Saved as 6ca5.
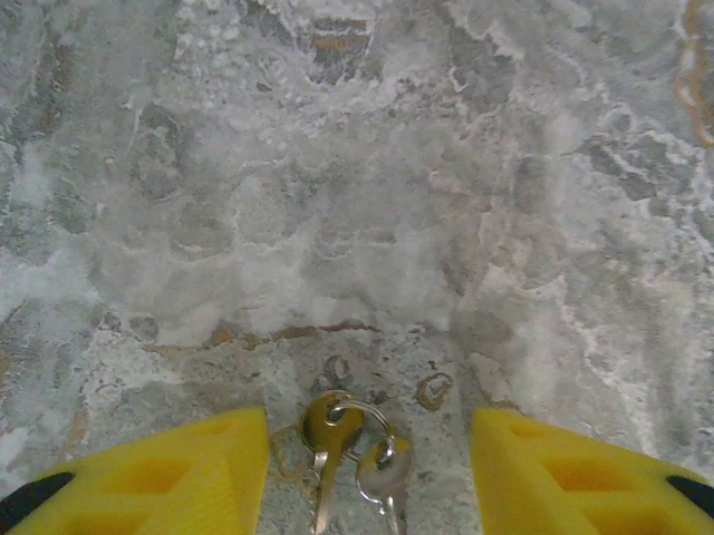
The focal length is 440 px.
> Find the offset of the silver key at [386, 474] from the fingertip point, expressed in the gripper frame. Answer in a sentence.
Relative to the jaws and in their own frame, the silver key at [386, 474] is 0.4 centimetres to the right, 1.1 centimetres down and 0.2 centimetres back.
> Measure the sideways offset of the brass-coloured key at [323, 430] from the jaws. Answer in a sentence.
Measured left/right from the fingertips, the brass-coloured key at [323, 430] sits 1.0 centimetres to the left.
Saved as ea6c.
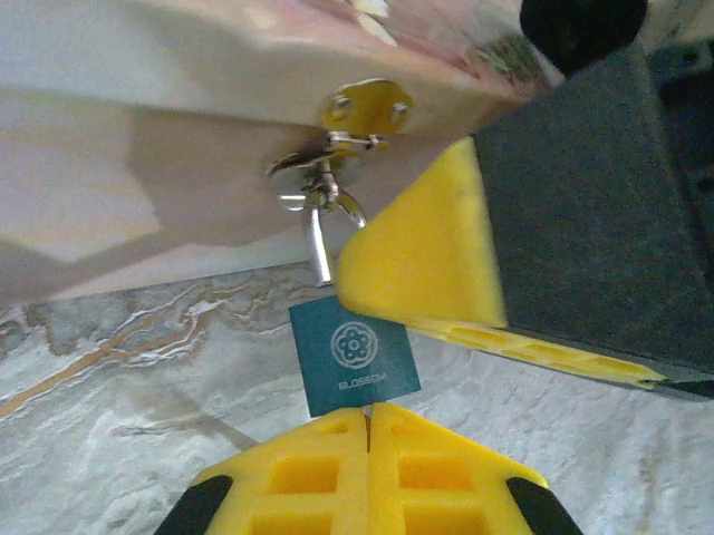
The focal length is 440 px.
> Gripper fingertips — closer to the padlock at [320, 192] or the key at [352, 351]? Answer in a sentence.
Of the padlock at [320, 192] and the key at [352, 351], the one the claw is nearest to is the key.
